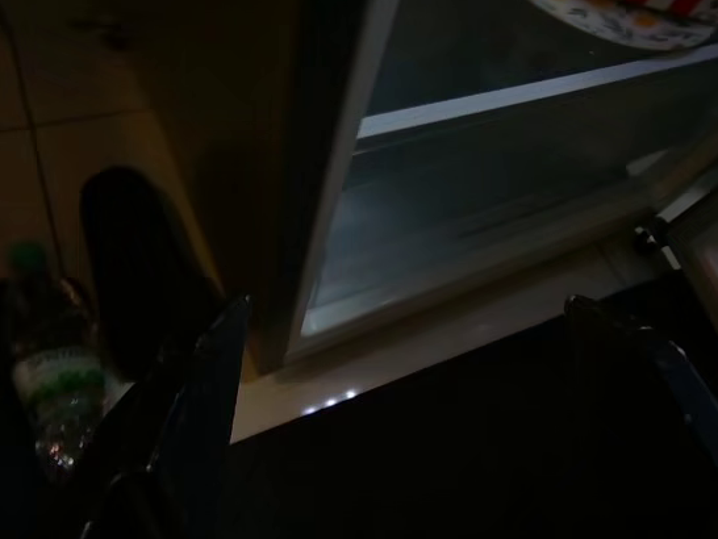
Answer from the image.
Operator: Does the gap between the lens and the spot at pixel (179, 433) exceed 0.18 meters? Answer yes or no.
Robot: no
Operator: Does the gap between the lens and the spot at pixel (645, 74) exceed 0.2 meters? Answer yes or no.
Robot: yes
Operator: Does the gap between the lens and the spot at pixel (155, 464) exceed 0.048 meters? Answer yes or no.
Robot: yes
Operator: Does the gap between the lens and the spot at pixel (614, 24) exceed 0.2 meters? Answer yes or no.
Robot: yes
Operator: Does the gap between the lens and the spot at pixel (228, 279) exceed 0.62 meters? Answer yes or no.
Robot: no
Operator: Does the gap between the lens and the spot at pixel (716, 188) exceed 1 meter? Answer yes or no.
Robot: no
